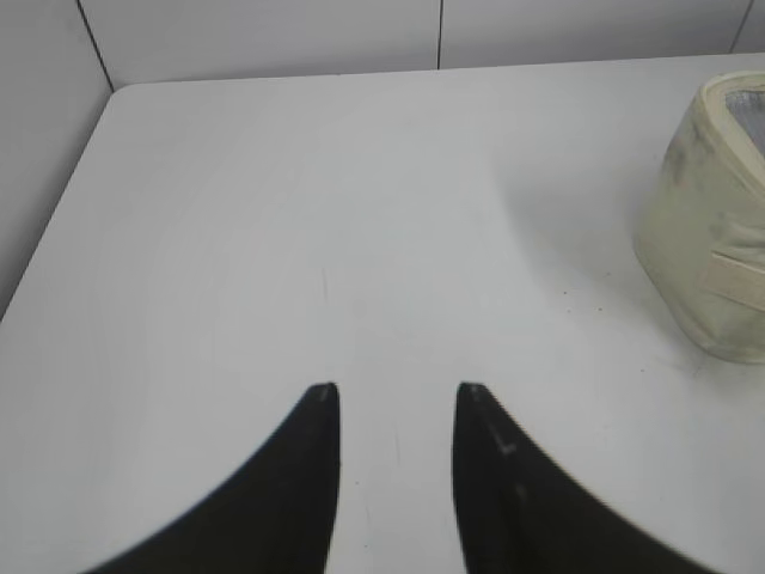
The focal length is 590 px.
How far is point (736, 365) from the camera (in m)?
0.406
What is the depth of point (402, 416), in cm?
38.4
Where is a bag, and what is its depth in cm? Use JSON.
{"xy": [704, 227], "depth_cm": 37.4}
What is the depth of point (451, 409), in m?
0.387
